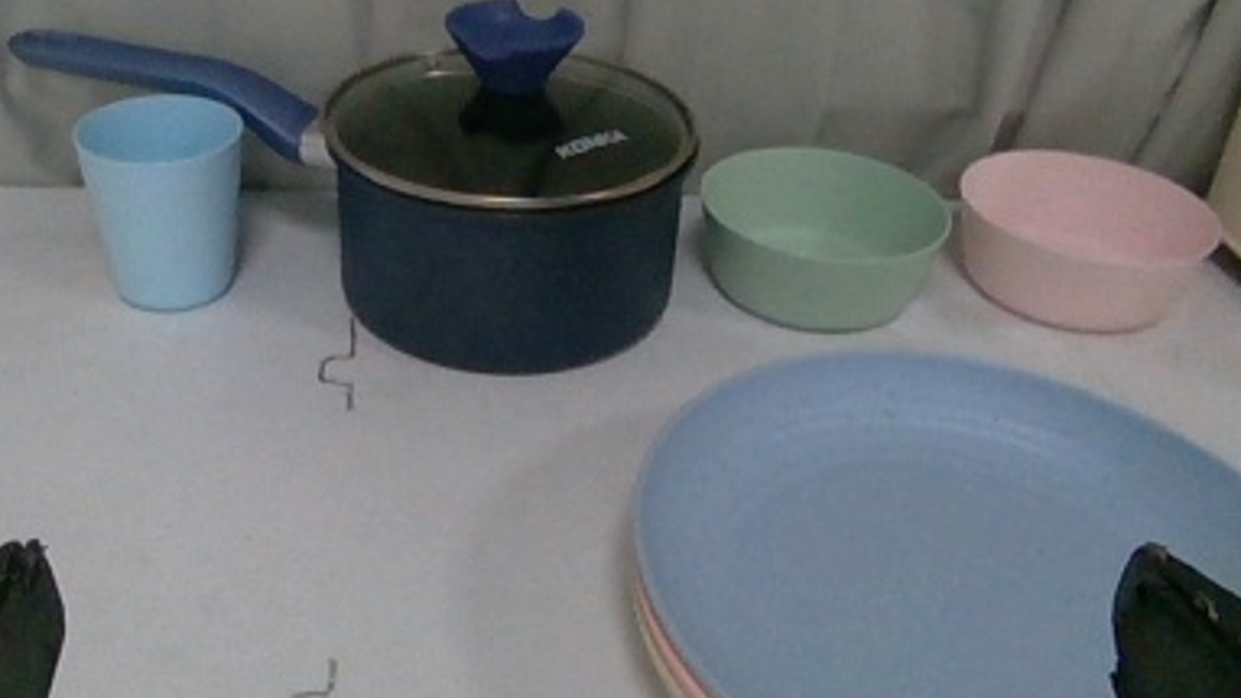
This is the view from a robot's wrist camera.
Ignore everything else; how wide is the green bowl seen at <813, 261>? Roughly is fine.
=> 112 millimeters
Distance of the blue plate seen at <885, 540> from the lens? Roughly is fine.
=> 467 millimeters
Report the point-to-point distance between the green bowl seen at <813, 261> and the dark pot seen at <518, 248>. Roughly is fine.
=> 145 millimeters
What's the camera depth reading for the dark pot seen at <518, 248>? Roughly is fine.
=> 531 millimeters
Give the depth of the green bowl seen at <813, 261> relative to the camera. Roughly is fine.
=> 582 millimeters
